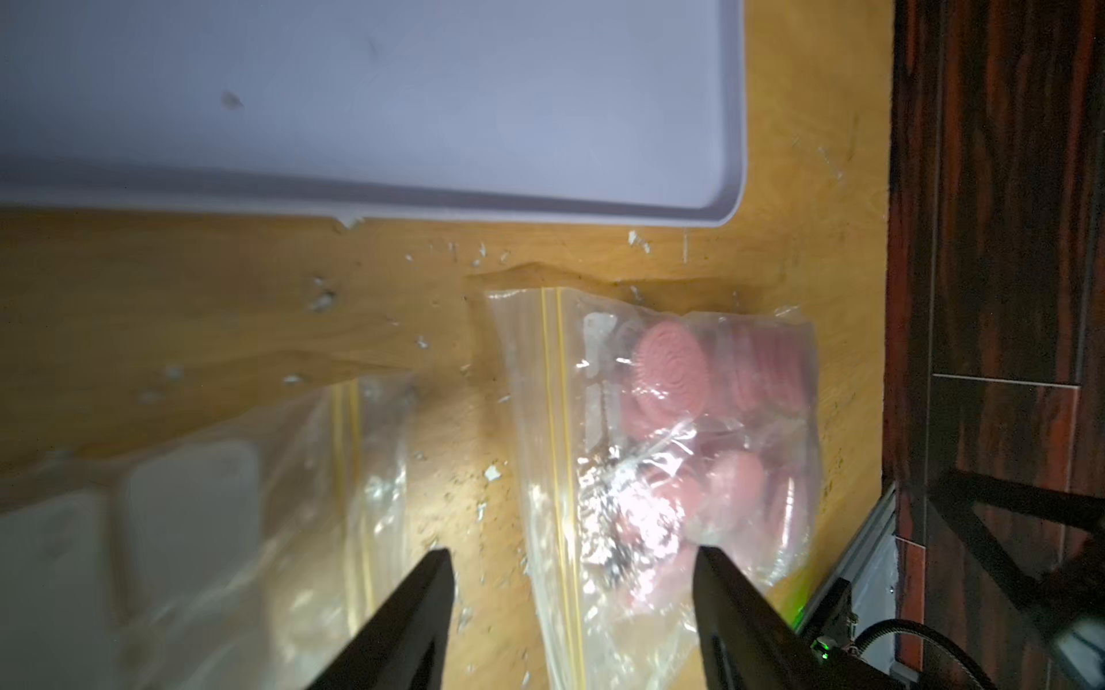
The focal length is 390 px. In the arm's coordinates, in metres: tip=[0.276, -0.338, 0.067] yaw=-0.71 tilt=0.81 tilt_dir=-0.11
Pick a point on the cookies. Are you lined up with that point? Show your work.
Cookies: pixel (669, 371)
Spot straight below the gripper: (462, 494)
Gap right in the image ≈ 0.081 m
Gap up in the image ≈ 0.038 m
Image right, in the arm's axes = (cos(yaw), sin(yaw)) = (cos(-0.71), sin(-0.71)) = (0.758, -0.652)
Image up, in the arm's axes = (-sin(yaw), cos(yaw)) = (0.652, 0.758)
Move = gap right * image right + gap up * image up = 0.081 * (0.758, -0.652) + 0.038 * (0.652, 0.758) = (0.086, -0.024) m
New position = tip + move = (0.276, -0.338) + (0.086, -0.024) = (0.362, -0.362) m
Distance to move = sqrt(0.086^2 + (-0.024)^2) = 0.089 m
Lined up (within 0.02 m)? 0.089 >= 0.02, so no
